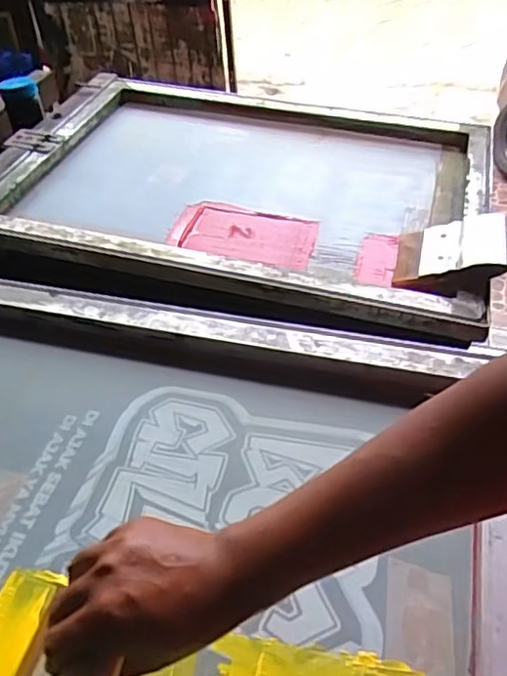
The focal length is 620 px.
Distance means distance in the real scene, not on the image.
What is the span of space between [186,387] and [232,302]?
0.126 meters

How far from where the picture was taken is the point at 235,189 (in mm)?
894

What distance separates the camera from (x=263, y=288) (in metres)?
0.703

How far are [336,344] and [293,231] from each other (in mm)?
224

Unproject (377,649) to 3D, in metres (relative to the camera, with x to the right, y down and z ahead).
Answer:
(0.088, 0.219, 0.461)

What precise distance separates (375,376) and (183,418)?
193 millimetres

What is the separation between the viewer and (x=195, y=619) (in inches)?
15.14

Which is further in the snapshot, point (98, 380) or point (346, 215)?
point (346, 215)

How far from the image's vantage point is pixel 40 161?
872 millimetres

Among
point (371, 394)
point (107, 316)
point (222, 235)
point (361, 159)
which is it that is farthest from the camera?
point (361, 159)

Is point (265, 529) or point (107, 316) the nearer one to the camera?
point (265, 529)

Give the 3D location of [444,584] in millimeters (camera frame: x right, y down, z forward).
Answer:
(145, 186, 488)

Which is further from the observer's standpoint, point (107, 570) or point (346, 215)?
point (346, 215)

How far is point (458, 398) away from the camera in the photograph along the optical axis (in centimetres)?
37.5

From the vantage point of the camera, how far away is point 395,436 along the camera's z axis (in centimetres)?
39.1

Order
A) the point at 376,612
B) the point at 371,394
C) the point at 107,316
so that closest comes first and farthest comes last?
the point at 376,612 < the point at 371,394 < the point at 107,316

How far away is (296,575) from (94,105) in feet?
2.799

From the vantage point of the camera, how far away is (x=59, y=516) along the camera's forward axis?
1.797 feet

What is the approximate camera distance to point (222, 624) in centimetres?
39.0

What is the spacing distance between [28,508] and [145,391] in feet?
0.492

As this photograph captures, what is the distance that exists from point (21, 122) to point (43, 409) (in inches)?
23.66

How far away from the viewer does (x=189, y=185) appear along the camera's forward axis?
2.963ft

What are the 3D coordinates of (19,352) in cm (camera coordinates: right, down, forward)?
(-25.8, 1.5, 68.9)
